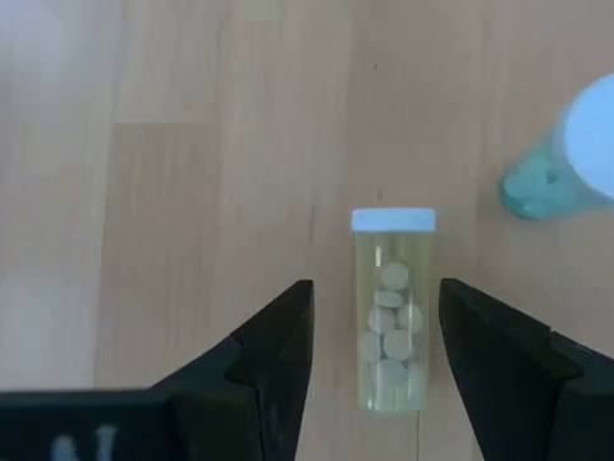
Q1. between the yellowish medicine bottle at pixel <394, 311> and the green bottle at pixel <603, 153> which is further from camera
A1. the yellowish medicine bottle

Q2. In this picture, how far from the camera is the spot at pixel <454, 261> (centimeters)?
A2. 13.7 centimetres

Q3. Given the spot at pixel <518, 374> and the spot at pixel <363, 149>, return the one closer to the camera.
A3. the spot at pixel <518, 374>

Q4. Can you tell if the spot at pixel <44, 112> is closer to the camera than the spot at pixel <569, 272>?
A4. nope

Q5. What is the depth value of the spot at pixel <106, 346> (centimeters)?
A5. 16.6 centimetres

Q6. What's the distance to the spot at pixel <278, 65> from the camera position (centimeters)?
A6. 15.7 centimetres

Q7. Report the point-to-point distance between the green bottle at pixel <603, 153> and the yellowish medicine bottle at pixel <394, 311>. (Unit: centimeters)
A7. 8.2 centimetres

